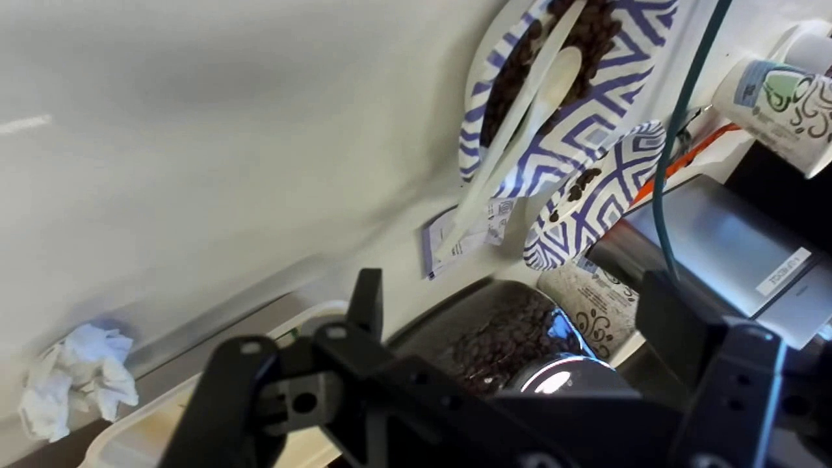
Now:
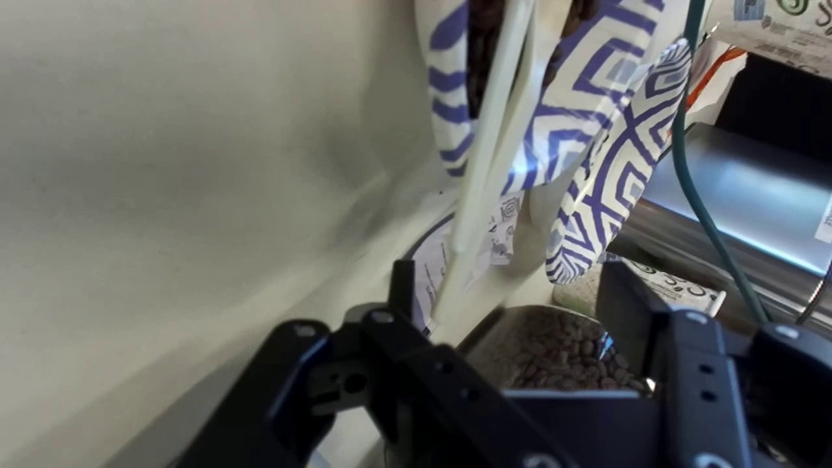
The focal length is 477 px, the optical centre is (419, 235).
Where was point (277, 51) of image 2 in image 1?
[390, 101]
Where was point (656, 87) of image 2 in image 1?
[640, 146]
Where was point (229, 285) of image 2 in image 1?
[332, 211]
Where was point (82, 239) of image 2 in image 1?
[285, 173]
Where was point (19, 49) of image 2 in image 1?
[295, 95]
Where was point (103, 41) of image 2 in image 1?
[323, 94]
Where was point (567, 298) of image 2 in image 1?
[546, 285]
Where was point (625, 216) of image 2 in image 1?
[600, 234]
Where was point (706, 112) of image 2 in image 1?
[713, 167]
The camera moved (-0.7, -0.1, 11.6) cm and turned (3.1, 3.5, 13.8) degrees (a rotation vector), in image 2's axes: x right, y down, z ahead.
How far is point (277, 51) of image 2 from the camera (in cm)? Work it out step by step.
In image 1: (390, 101)
Lens distortion: small
Without the rotation = (390, 101) rotated by (-3.1, -3.5, -13.8) degrees = (333, 141)
Parallax in y = 141 - 51 = 90 px
Pixels from centre = 141 - 235 = -94 px
Depth = (focal length × move down - pixels from centre × move ahead) / parallax = (477 × (-0.1) - (-94) × 11.6) / 90 = (-47.7 - (-1090.4)) / 90 = 1042.7 / 90 = 11.6 cm
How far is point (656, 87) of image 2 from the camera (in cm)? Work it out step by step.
In image 1: (640, 146)
Lens distortion: small
Without the rotation = (640, 146) rotated by (-3.1, -3.5, -13.8) degrees = (580, 129)
Parallax in x = 580 - 656 = -76 px
Pixels from centre = 580 - 419 = 161 px
Depth = (focal length × move right - pixels from centre × move ahead) / parallax = (477 × (-0.7) - 161 × 11.6) / (-76) = (-333.9 - 1867.6) / (-76) = -2201.5 / (-76) = 29.0 cm
